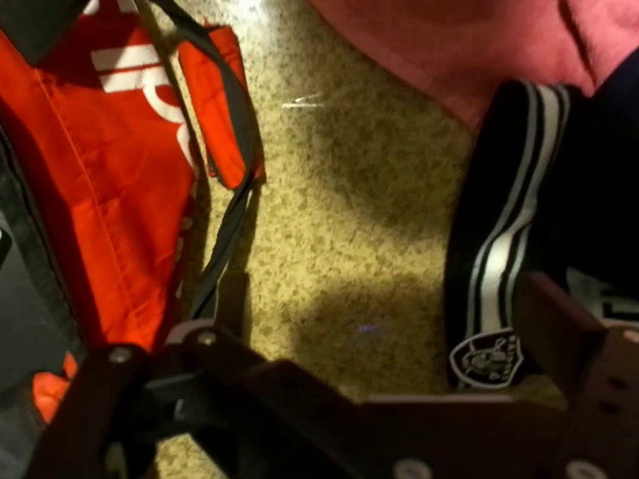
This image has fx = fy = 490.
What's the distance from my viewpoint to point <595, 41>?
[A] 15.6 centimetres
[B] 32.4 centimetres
B
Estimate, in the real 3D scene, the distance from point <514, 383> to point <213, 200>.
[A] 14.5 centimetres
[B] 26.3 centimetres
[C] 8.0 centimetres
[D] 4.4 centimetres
B
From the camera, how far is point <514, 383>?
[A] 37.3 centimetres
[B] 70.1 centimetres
A
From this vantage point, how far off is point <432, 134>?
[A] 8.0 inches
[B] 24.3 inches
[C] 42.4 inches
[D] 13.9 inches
D
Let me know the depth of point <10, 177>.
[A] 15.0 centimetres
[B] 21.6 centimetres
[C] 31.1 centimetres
B
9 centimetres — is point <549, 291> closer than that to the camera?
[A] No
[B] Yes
A
